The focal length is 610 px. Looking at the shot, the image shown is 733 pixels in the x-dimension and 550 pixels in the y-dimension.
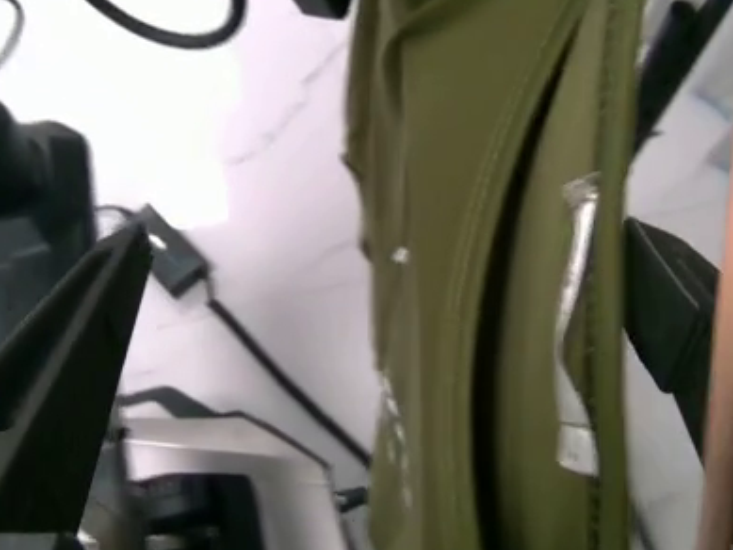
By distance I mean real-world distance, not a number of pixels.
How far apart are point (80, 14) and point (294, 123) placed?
734 millimetres

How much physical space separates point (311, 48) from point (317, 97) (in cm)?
17.1

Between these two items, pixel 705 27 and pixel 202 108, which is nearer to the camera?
pixel 705 27

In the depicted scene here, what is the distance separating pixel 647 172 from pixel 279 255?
830mm

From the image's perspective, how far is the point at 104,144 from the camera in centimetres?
142.5

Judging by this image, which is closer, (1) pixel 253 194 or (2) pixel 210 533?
(2) pixel 210 533

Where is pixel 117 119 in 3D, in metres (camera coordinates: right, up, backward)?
(-0.613, 0.384, -1.465)

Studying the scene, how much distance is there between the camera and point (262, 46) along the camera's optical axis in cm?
158.3

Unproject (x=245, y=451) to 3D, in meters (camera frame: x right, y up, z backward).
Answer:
(-0.172, -0.250, -0.869)

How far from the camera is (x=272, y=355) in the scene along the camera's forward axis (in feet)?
3.941

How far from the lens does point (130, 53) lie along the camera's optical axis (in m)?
1.565

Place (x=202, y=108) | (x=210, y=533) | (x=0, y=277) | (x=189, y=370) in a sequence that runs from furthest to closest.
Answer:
(x=202, y=108), (x=189, y=370), (x=210, y=533), (x=0, y=277)

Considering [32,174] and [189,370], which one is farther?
[189,370]

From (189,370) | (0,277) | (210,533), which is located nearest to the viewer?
(0,277)

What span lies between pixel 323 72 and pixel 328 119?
160 millimetres

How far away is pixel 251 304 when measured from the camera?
4.098ft

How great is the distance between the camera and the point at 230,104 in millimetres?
1492

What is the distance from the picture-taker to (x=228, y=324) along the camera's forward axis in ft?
4.030

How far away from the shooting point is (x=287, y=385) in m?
1.175

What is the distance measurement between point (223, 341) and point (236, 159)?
454 mm

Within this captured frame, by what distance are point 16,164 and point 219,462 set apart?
529 millimetres

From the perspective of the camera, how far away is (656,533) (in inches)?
41.81

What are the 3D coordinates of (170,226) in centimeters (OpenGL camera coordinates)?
(-41.4, 10.2, -127.2)
